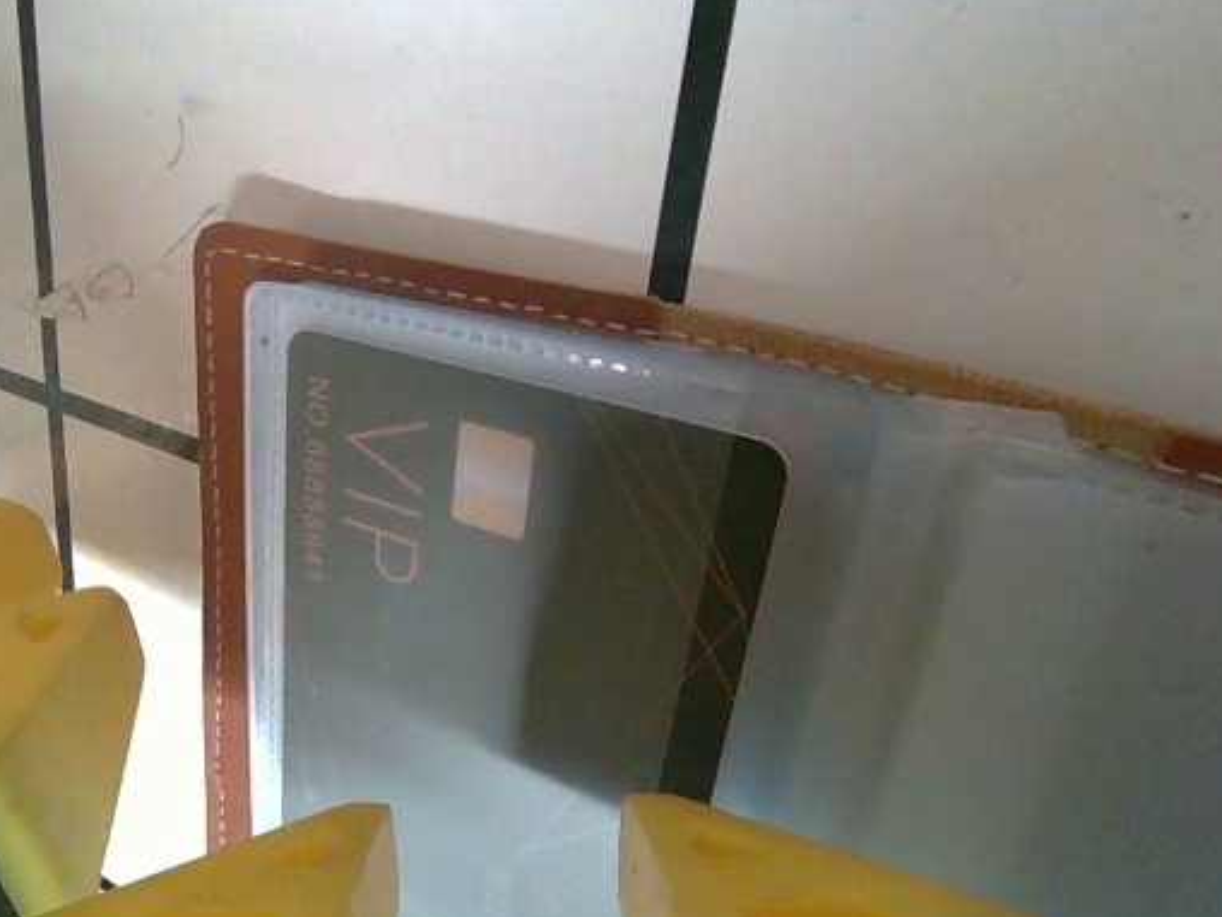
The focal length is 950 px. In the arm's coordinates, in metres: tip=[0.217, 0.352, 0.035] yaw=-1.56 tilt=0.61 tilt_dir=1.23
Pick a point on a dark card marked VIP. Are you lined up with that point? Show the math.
Dark card marked VIP: at (523, 598)
Where the gripper would land if lowered vertically: (558, 798)
Offset right in the picture: about -0.004 m
Offset up in the picture: about 0.023 m
Picture right, in the arm's axes = (cos(yaw), sin(yaw)) = (cos(-1.56), sin(-1.56)) = (0.011, -1.000)
Picture up, in the arm's axes = (-sin(yaw), cos(yaw)) = (1.000, 0.011)
Move = offset right * picture right + offset up * picture up = -0.004 * (0.011, -1.000) + 0.023 * (1.000, 0.011) = (0.023, 0.004) m
Goal = tip + move = (0.217, 0.352) + (0.023, 0.004) = (0.240, 0.356) m
Length of the move = sqrt(0.023^2 + 0.004^2) = 0.023 m
Lined up (within 0.02 m)? 0.023 >= 0.02, so no
